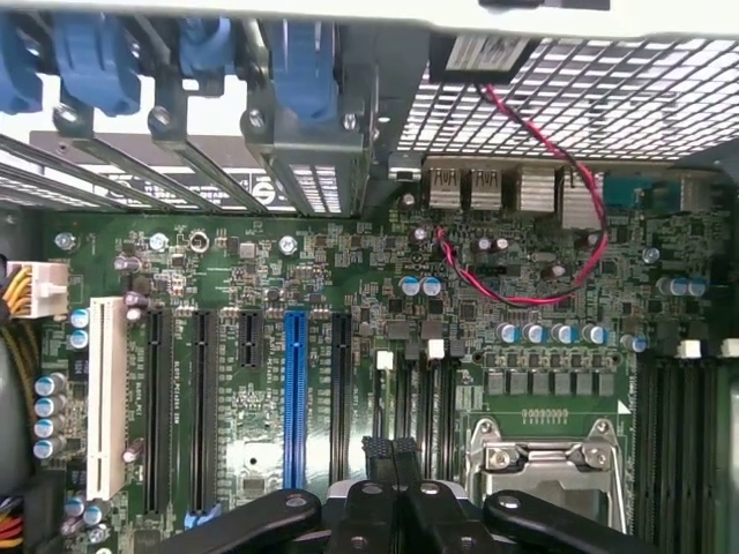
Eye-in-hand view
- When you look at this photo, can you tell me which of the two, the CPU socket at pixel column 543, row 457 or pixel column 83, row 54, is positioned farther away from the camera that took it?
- the CPU socket at pixel column 543, row 457
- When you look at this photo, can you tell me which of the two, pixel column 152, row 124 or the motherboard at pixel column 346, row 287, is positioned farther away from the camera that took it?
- the motherboard at pixel column 346, row 287
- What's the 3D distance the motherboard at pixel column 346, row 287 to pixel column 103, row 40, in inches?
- 5.5 in
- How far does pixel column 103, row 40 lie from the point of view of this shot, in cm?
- 8.5 cm
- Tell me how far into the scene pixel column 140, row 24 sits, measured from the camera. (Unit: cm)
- 8.8 cm
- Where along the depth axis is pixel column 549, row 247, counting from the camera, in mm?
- 214 mm
